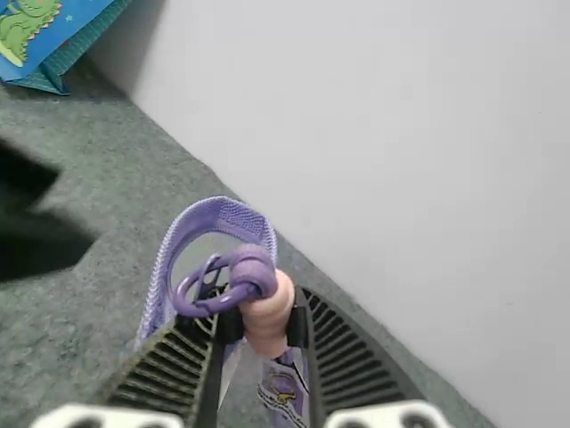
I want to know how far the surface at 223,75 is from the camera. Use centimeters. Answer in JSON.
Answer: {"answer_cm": 52.7}
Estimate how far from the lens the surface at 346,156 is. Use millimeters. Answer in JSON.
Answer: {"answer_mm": 476}
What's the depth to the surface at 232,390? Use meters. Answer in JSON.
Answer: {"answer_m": 0.349}
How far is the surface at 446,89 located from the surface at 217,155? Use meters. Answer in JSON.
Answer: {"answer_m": 0.309}
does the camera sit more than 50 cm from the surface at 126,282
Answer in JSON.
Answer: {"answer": false}
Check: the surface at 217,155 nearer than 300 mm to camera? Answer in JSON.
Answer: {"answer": false}
